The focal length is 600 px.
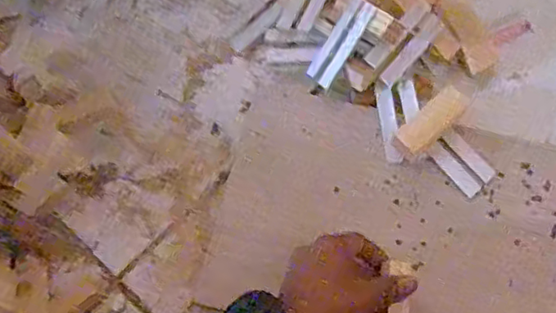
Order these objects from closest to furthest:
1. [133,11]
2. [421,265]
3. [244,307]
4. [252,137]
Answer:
[244,307], [421,265], [252,137], [133,11]

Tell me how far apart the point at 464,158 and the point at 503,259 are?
9.5 cm

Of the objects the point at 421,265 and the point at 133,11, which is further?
the point at 133,11

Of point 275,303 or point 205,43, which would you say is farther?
point 205,43

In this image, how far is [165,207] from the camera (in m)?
0.557

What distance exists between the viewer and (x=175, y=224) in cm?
55.2

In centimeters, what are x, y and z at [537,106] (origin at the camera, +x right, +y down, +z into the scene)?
(24.2, -4.6, 54.2)

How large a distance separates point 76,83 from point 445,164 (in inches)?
13.64

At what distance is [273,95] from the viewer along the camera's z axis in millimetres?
570

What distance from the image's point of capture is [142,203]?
56.0cm

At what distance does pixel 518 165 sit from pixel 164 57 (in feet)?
1.135

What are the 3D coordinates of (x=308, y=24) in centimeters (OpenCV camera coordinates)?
(3.0, -12.0, 57.1)

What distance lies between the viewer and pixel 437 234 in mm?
503

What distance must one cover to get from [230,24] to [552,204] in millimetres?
343

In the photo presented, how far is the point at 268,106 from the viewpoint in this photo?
1.869 ft

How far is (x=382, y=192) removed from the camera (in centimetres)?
52.0

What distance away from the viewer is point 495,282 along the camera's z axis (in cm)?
48.7

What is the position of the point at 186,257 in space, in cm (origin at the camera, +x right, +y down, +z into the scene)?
(-8.0, 9.1, 53.9)

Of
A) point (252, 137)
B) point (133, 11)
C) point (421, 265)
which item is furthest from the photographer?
point (133, 11)

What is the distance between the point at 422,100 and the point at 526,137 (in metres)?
0.100

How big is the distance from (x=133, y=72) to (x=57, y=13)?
98 millimetres

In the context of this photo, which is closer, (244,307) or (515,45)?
(244,307)

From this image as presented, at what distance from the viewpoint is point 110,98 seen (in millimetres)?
589
